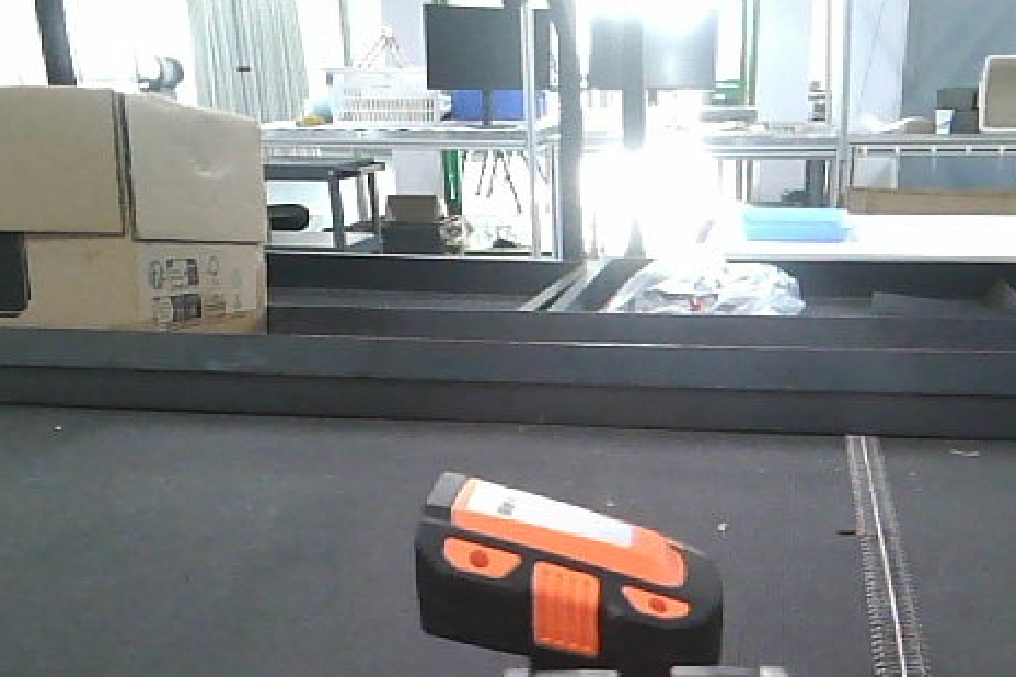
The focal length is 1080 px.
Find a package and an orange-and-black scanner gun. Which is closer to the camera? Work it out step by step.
Package: at (112, 209), depth ≈ 99.7 cm
Orange-and-black scanner gun: at (566, 586), depth ≈ 33.4 cm
Depths: 33.4 < 99.7
Answer: orange-and-black scanner gun
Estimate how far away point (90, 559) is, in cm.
73.2
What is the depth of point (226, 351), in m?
1.000
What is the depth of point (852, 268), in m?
1.934
